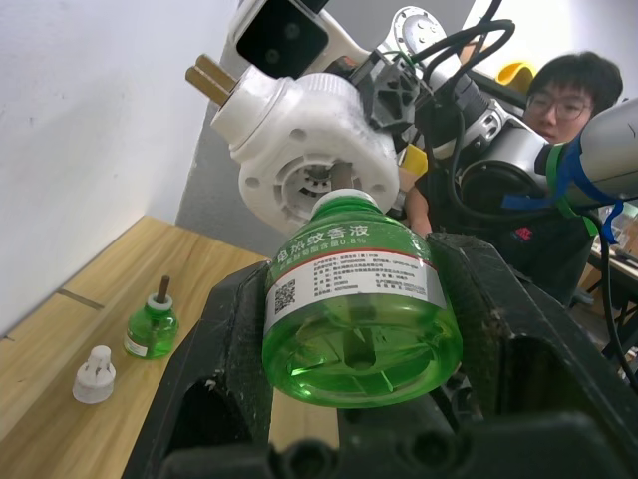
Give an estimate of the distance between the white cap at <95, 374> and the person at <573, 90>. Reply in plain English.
Approximately 1.047 m.
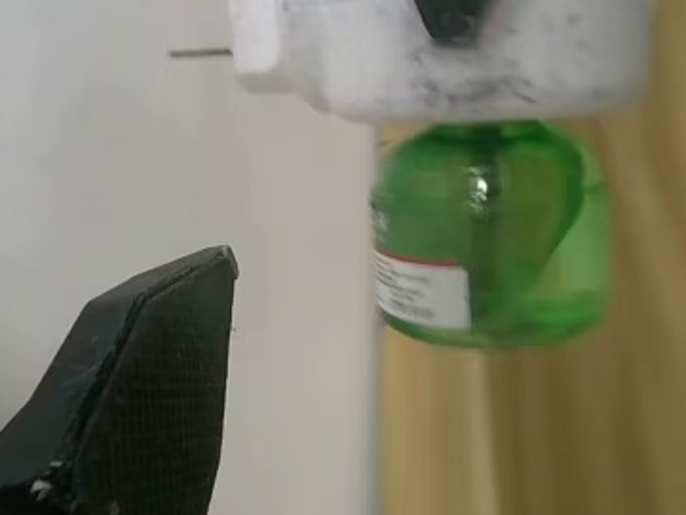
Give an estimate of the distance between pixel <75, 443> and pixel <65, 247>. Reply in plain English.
Approximately 0.179 m.
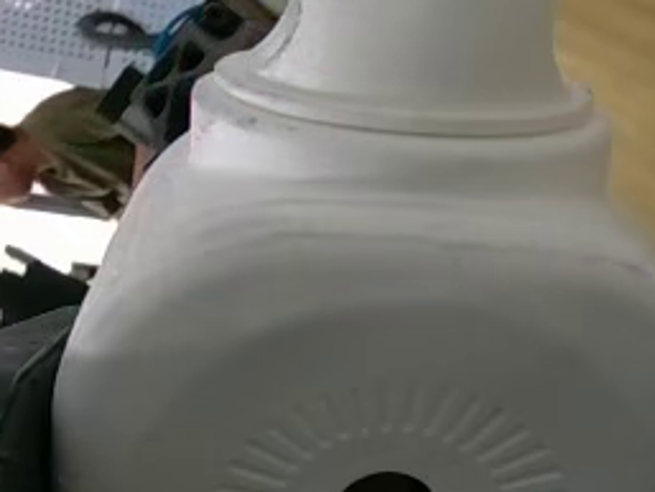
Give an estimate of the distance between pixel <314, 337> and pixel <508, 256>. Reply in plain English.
Approximately 0.015 m.
